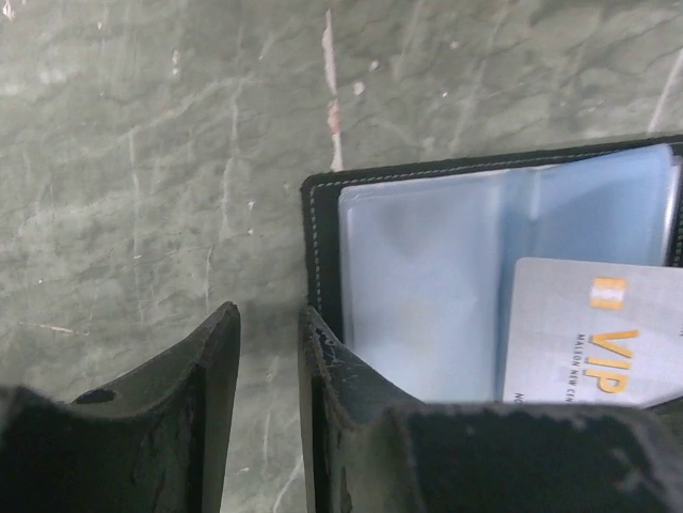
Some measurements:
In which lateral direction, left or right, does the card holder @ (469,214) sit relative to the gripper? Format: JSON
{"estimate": "right"}

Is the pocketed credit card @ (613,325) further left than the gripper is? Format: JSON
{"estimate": false}

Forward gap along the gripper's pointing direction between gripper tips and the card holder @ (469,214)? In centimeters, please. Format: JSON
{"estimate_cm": 3.6}

